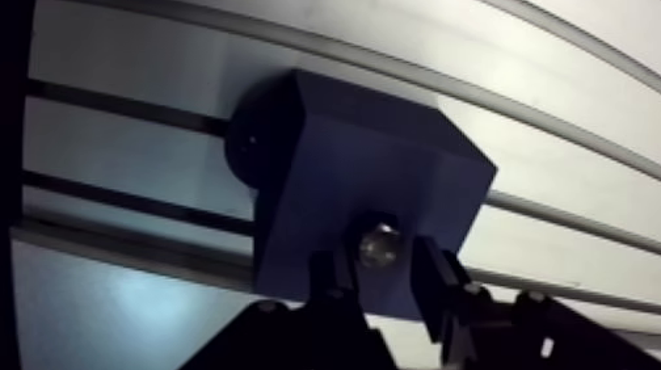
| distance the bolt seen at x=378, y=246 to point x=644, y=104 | 20.1 cm. |
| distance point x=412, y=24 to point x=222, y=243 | 14.7 cm. |
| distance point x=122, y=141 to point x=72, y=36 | 5.7 cm. |
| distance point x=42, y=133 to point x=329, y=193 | 15.3 cm. |
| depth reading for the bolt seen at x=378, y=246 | 17.4 cm. |
